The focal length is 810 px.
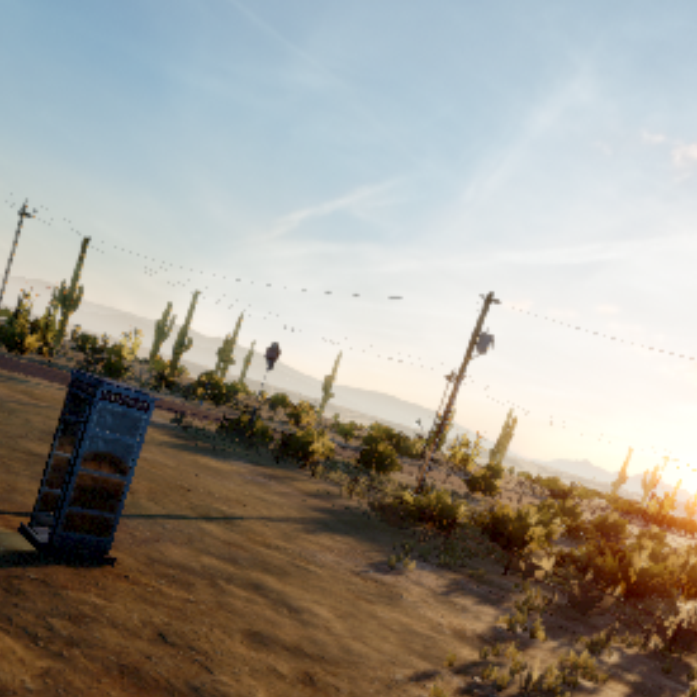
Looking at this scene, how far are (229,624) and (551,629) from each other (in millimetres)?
10404

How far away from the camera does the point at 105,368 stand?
51.0m

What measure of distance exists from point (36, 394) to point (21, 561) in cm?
2063

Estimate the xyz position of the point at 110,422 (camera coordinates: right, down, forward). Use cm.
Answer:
(-352, 110, 1157)

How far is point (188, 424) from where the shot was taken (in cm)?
3476

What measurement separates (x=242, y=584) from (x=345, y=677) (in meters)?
3.59

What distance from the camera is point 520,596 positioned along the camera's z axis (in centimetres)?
2203

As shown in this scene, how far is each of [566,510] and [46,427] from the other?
4017 centimetres

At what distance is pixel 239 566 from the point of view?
14751 millimetres

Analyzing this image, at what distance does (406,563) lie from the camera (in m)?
20.2

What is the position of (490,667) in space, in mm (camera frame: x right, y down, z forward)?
(2267, 5173, 12821)

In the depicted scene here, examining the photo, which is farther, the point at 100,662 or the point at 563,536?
the point at 563,536

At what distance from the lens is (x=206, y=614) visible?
36.2 feet

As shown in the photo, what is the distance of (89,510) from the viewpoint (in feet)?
37.8

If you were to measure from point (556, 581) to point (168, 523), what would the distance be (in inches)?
574

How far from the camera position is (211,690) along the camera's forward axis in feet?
27.5

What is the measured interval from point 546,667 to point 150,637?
8.65 m

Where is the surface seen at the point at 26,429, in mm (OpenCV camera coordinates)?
(-9012, 2254, 21607)

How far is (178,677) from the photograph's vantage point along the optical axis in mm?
8409
